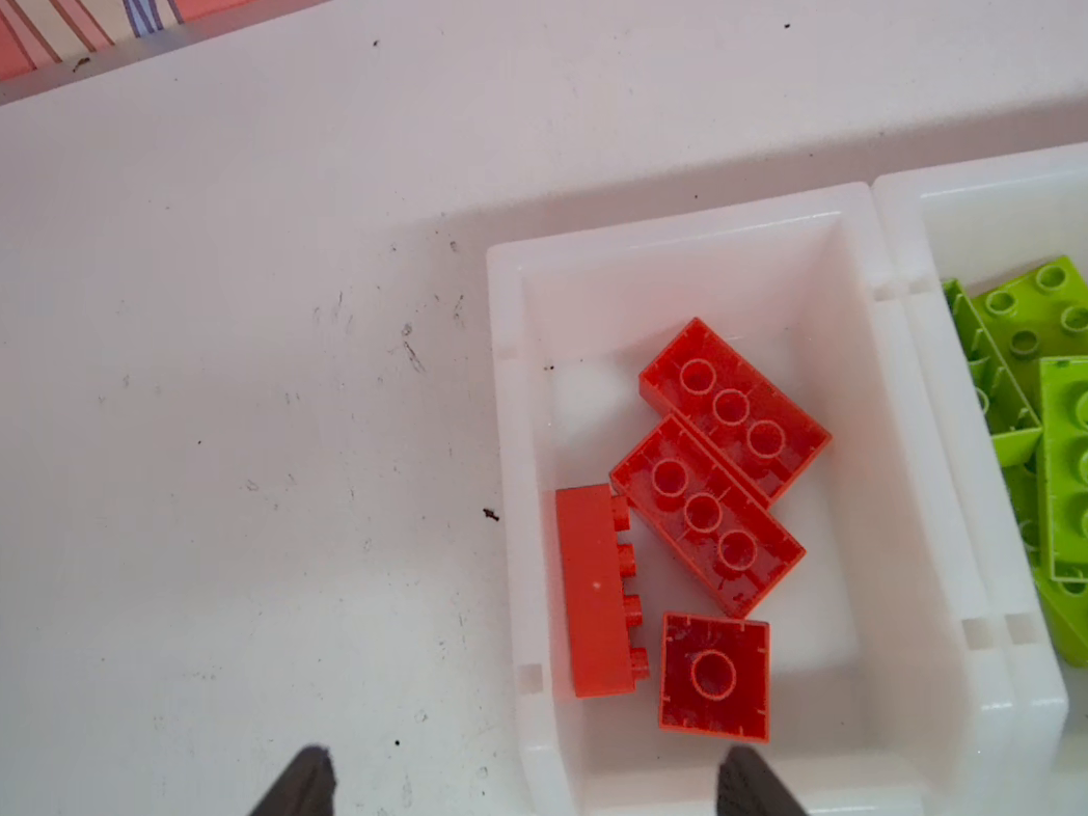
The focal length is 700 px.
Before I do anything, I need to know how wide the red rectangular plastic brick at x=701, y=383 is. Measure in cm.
The red rectangular plastic brick at x=701, y=383: about 3.0 centimetres.

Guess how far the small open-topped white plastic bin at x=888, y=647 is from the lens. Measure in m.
0.219 metres.

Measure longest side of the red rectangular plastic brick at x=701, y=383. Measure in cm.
Best guess, 6.5 centimetres.

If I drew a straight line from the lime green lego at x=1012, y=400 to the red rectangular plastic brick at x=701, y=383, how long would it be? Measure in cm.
Straight line: 9.9 centimetres.

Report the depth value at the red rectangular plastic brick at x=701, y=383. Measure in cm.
26.5 centimetres, roughly.

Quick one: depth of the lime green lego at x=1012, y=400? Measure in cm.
22.6 centimetres from the camera.

